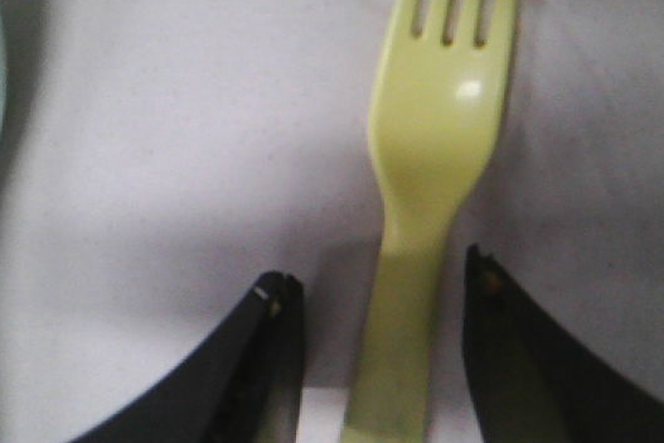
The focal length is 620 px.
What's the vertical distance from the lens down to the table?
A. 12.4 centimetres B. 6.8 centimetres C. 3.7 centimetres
A. 12.4 centimetres
